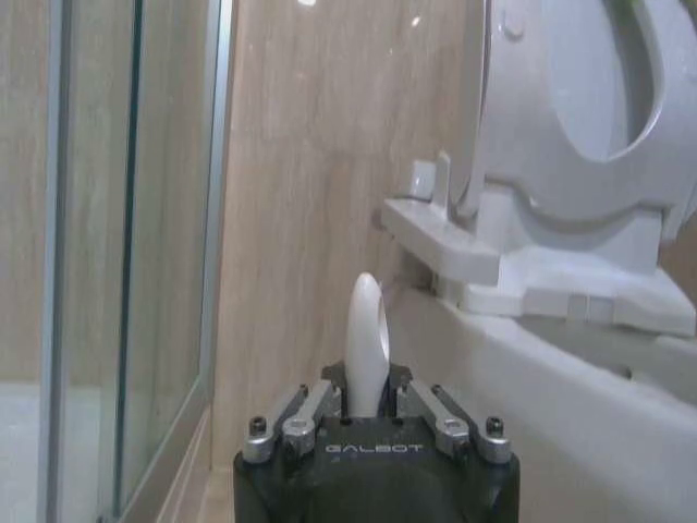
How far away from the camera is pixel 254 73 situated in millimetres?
803

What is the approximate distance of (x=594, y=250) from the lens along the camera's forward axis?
56.7 centimetres

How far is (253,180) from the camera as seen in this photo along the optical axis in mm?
812

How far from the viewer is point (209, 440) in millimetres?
806

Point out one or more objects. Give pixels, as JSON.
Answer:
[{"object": "brush", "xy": [367, 344]}]

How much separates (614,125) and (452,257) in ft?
1.530

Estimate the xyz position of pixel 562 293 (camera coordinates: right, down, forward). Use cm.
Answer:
(30.7, 3.0, 50.7)

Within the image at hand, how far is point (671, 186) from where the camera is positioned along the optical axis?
539 millimetres

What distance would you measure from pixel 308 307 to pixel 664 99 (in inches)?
27.73

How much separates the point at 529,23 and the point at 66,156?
0.591 metres

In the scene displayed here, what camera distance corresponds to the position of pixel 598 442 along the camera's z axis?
0.285 meters

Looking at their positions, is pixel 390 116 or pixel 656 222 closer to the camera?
pixel 656 222

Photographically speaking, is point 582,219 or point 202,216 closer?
point 582,219

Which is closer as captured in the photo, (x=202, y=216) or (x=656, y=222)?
(x=656, y=222)

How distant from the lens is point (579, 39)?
0.607 meters

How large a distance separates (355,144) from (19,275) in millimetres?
741

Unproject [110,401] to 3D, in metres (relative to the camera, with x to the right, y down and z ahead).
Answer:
(-0.287, 0.122, 0.424)

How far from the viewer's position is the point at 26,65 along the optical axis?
727mm
